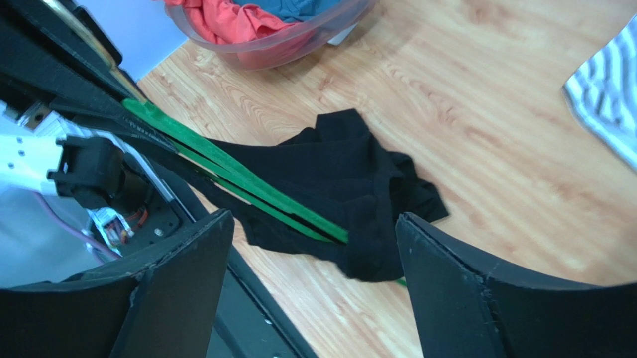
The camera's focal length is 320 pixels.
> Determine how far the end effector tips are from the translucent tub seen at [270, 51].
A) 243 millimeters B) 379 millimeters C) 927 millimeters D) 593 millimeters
B) 379 millimeters
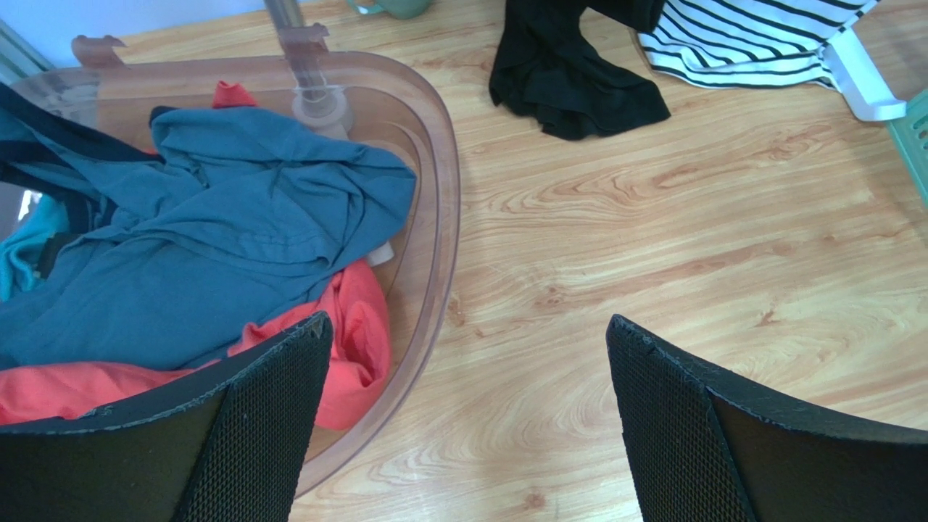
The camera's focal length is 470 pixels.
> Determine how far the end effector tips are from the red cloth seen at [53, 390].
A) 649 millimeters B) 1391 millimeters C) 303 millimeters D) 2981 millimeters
C) 303 millimeters
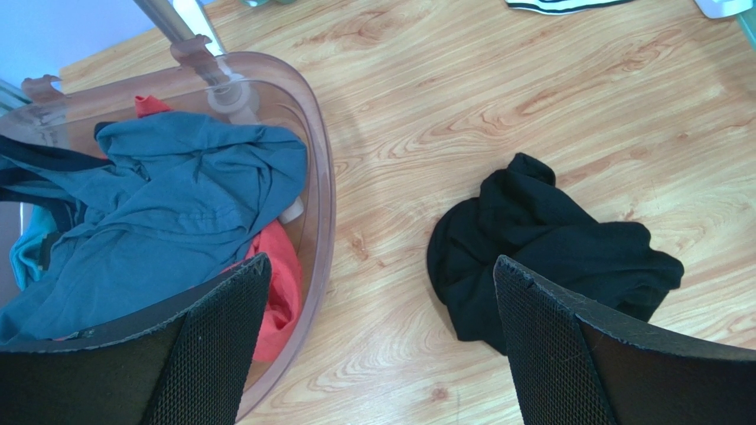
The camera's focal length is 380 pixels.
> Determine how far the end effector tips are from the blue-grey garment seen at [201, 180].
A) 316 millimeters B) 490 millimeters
A) 316 millimeters
